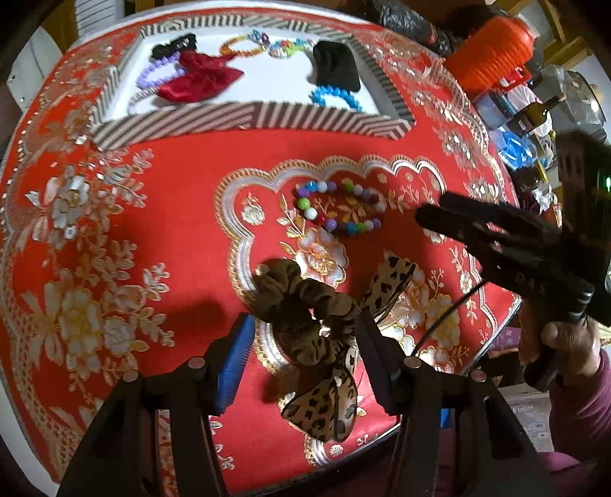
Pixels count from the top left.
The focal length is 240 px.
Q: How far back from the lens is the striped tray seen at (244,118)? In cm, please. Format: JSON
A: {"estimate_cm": 17.0}
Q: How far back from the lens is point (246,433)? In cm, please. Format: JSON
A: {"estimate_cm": 13.0}
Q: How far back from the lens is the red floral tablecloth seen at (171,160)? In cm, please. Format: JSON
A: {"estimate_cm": 15.8}
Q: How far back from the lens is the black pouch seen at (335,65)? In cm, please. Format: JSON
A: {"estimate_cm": 21.8}
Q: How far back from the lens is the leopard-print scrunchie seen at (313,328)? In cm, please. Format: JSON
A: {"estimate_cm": 14.6}
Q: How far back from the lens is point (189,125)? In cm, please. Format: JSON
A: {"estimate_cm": 15.7}
